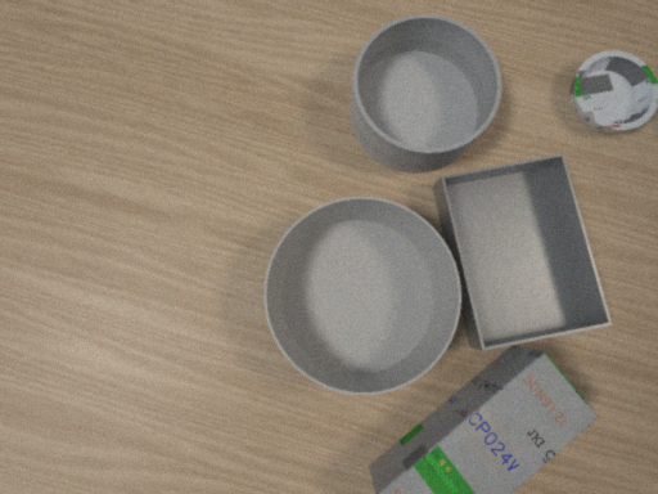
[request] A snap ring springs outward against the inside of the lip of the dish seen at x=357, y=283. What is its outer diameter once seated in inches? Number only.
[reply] 4.7
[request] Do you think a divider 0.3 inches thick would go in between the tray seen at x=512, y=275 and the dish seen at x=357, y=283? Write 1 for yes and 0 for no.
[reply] 1
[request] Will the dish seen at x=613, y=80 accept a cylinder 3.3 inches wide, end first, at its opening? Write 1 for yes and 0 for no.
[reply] 0
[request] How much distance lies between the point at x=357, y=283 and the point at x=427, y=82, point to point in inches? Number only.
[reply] 6.4
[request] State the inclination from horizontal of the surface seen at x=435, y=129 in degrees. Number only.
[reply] 0
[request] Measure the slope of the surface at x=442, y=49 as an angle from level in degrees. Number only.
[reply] 89
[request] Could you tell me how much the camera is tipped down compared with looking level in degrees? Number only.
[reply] 82
